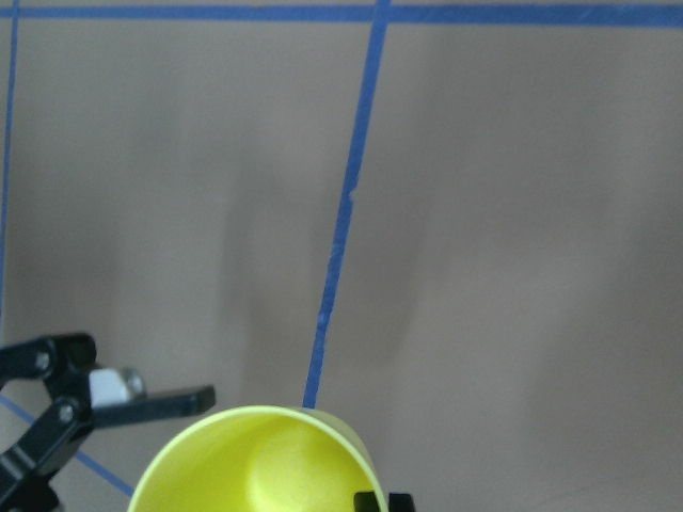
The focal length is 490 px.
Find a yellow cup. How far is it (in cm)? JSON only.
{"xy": [257, 458], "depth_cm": 19.9}
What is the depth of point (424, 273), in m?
0.284
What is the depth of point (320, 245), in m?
0.319
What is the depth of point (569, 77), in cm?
24.0
